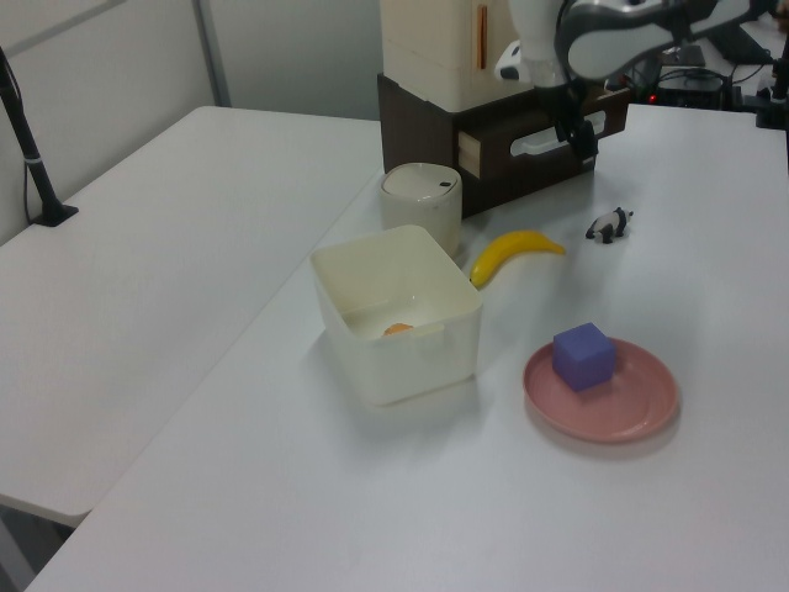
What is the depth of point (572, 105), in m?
1.110
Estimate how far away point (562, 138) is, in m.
1.253
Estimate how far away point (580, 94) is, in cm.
110.5
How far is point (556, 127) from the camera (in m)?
1.234
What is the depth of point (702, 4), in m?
0.856
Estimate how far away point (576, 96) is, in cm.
110.3
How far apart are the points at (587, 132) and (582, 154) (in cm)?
3.7
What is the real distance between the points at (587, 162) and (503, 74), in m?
0.190
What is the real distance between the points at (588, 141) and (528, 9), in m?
0.226
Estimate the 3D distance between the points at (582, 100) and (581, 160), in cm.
9.9
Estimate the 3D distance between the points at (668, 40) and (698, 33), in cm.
3.3
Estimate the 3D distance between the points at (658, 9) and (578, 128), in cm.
25.4
